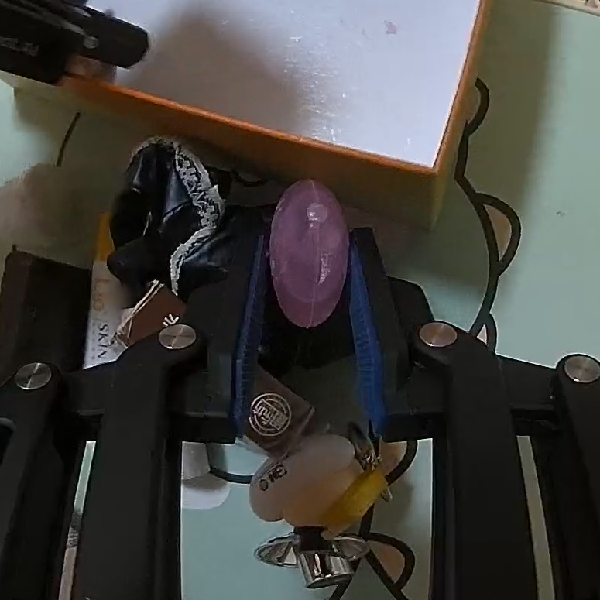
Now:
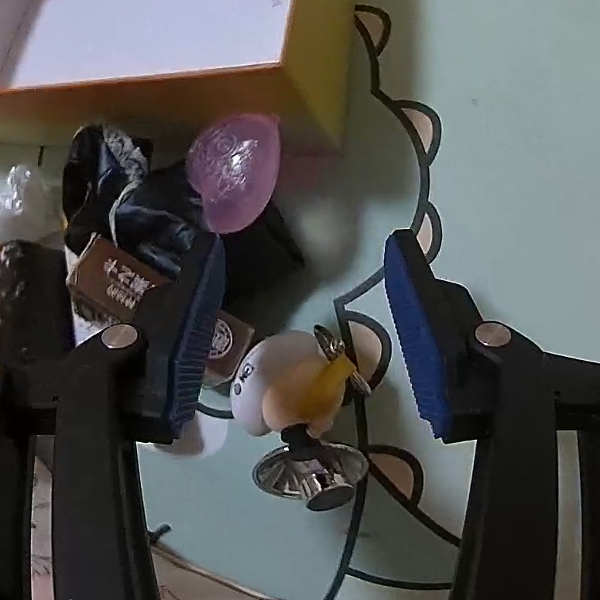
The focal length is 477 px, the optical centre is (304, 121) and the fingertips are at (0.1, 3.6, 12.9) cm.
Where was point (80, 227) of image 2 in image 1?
[131, 259]
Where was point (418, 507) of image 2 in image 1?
[402, 591]
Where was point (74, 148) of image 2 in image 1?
[136, 168]
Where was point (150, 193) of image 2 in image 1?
[225, 249]
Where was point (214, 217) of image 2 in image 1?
[293, 308]
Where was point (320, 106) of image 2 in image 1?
[437, 201]
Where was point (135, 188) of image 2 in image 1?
[207, 236]
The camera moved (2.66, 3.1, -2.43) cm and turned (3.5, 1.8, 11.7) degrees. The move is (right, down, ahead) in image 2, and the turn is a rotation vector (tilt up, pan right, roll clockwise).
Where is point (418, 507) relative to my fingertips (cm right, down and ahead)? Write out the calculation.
Match in image 1: (402, 591)
Lens distortion: too large to triangulate
Depth by eye ≈ 12.0 cm
Right of the camera ≈ 3.9 cm
Down from the camera ≈ 13.2 cm
From the fingertips = (right, down, depth) - fingertips = (3.9, 13.2, 12.0) - (0.1, 3.6, 12.9) = (3.8, 9.6, -0.9) cm
Is that point where the fingertips would close? no
